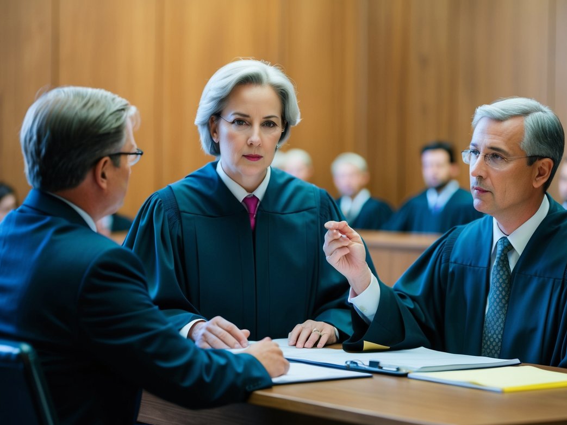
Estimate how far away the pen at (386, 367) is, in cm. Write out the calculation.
Edge pixels: (368, 362), (401, 370)
Real span across the view: about 10.2 cm
Apparent span = sqrt((401 - 368)^2 + (370 - 362)^2) = 34 px
Focal length: about 820 px
Distance = focal length * real span / apparent span = 820 * 10.2 / 34 = 246.0 cm
